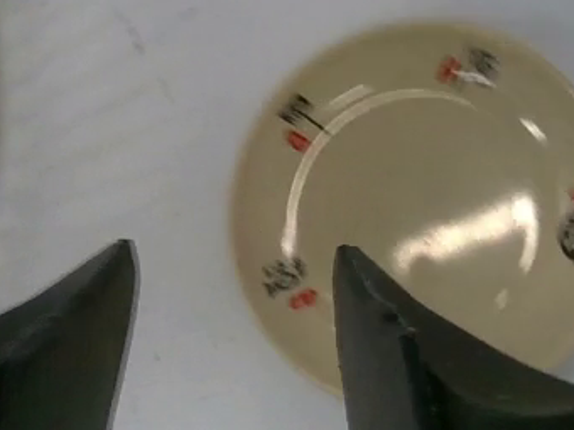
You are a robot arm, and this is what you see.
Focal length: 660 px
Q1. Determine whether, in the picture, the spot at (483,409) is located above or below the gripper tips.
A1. Below.

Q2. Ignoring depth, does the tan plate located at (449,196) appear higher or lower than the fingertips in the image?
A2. Higher.

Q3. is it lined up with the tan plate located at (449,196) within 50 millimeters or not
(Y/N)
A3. N.

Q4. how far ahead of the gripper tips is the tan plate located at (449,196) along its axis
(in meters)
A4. Approximately 0.090 meters.

